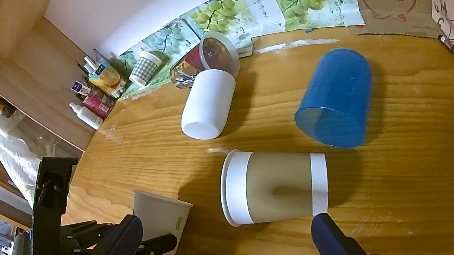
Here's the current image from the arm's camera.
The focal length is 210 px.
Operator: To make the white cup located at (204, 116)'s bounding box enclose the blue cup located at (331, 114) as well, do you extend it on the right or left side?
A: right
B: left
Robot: A
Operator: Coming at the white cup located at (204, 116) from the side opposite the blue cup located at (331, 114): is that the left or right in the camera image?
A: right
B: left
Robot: B
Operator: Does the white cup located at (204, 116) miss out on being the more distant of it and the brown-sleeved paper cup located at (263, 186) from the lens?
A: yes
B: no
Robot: B
